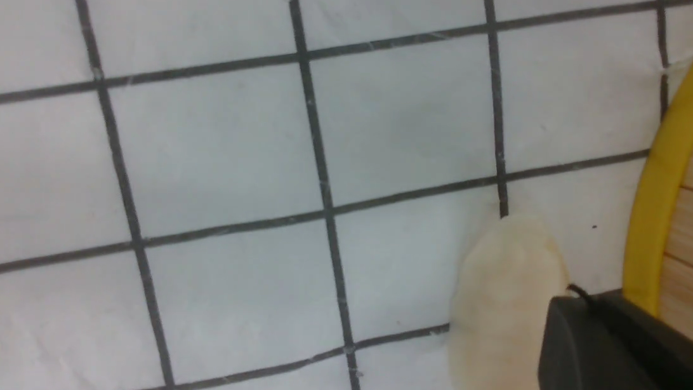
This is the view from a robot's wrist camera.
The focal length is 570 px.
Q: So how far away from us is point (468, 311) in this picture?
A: 153 mm
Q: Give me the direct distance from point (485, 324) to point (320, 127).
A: 68 mm
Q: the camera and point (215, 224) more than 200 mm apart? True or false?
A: false
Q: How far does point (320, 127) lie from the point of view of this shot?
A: 143 mm
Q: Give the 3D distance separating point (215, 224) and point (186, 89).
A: 33 mm
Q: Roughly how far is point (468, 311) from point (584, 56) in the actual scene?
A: 74 mm
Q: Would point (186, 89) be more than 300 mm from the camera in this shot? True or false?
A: false
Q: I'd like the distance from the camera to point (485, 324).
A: 153 mm
